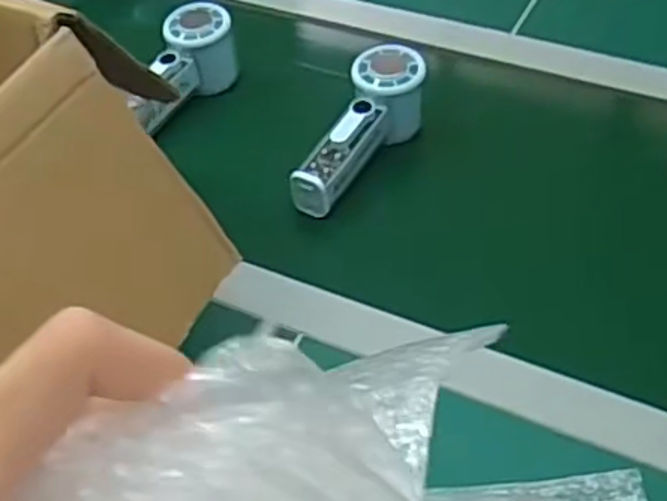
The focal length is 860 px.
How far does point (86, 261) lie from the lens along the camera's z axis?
0.426 meters

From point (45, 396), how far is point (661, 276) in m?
0.622

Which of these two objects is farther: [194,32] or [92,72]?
[194,32]

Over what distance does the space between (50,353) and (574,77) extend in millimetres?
640

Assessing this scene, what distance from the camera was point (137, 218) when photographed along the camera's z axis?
45.4 centimetres

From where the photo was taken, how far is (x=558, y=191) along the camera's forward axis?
75.3 cm

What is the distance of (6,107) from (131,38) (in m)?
0.654

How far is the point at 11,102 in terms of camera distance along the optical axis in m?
0.413

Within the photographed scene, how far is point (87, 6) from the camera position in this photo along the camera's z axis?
101.7cm

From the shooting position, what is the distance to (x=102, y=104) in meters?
0.445

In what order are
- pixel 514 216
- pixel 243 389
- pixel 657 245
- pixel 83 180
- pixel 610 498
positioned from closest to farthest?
pixel 243 389 → pixel 83 180 → pixel 610 498 → pixel 657 245 → pixel 514 216

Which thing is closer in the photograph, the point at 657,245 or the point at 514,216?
the point at 657,245

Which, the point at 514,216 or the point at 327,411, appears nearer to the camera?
the point at 327,411

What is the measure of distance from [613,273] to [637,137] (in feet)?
0.369

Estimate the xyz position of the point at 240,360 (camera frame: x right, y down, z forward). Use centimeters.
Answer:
(-2.0, 2.3, 18.1)

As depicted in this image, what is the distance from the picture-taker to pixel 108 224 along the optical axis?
440mm

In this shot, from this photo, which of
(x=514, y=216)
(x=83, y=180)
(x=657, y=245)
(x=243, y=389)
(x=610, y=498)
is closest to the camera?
(x=243, y=389)

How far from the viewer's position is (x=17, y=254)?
1.297 ft

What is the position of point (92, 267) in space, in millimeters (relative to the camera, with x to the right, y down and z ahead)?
(-121, 9, 429)

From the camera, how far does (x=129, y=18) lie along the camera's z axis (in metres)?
1.020

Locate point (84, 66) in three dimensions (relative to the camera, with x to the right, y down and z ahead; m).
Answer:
(-0.128, -0.094, 0.444)

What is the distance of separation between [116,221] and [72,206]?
0.028 m

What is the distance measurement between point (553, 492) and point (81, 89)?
1.096 ft
